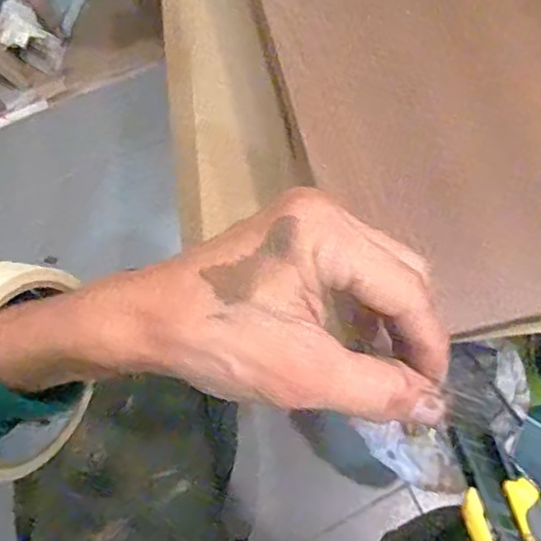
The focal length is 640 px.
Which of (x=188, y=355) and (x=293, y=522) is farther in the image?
(x=293, y=522)

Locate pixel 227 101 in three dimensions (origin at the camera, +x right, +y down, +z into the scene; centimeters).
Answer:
(-3.2, -12.7, 47.1)

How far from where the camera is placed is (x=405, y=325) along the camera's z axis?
0.764 feet

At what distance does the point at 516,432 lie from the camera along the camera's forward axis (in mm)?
611

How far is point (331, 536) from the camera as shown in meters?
0.94

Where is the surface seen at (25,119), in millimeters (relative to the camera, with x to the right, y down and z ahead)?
(-410, -254, 1063)

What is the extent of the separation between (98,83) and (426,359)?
978 mm

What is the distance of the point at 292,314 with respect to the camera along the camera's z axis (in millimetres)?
222

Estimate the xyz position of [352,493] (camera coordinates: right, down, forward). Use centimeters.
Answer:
(11.7, 31.3, 93.8)

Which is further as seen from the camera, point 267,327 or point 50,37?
point 50,37

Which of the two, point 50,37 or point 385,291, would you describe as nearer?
point 385,291

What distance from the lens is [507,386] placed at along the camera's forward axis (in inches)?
25.01

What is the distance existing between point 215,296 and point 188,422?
43.4 cm

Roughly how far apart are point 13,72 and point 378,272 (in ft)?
3.31

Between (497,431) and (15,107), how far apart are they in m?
0.89

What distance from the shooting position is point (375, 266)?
0.23 m

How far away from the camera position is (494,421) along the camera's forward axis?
61.7 centimetres

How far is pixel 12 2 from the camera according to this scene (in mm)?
1089

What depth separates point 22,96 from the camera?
106.3cm

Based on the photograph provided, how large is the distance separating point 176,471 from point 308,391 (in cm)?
43.7

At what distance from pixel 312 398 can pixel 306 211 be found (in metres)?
0.07
